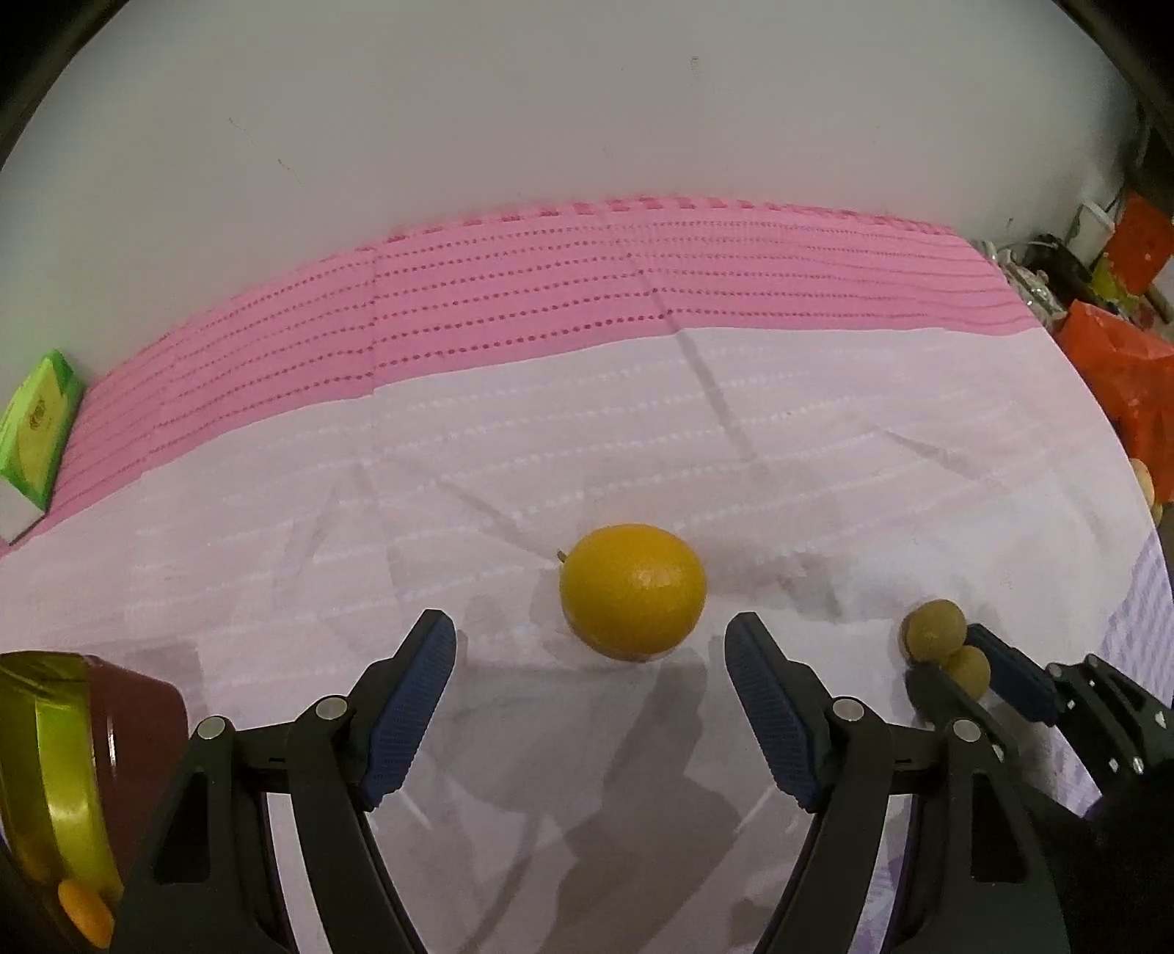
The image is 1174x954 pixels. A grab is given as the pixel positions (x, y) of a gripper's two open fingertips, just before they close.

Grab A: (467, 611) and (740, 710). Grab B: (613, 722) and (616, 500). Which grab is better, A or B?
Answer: B

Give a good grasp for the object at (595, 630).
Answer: [[533, 561], [721, 644]]

